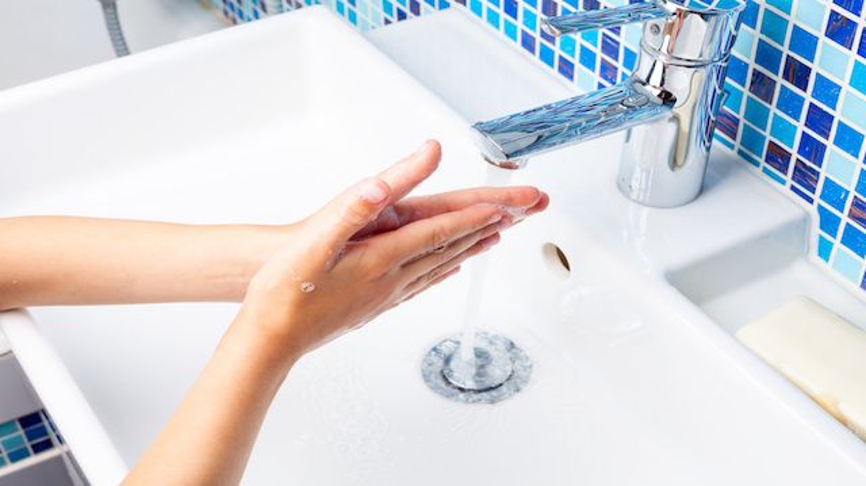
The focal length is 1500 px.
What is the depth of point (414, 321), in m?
0.862
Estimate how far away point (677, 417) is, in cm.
76.6
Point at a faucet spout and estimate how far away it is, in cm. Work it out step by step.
Location: (570, 122)
Edges: (478, 144), (673, 98)
Size in pixels = √((673 - 478)² + (144 - 98)²) = 200 px
Physical size ≈ 10.1 cm
Distance from the camera = focal length · physical size / size in pixels = 1500 · 10.1 / 200 = 75.8 cm
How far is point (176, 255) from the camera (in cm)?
78.9
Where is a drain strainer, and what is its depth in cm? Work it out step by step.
Location: (483, 377)
Edges: (421, 371), (531, 368)
Size in pixels = √((531 - 421)² + (371 - 368)²) = 110 px
Physical size ≈ 6.0 cm
Distance from the camera = focal length · physical size / size in pixels = 1500 · 6.0 / 110 = 81.8 cm
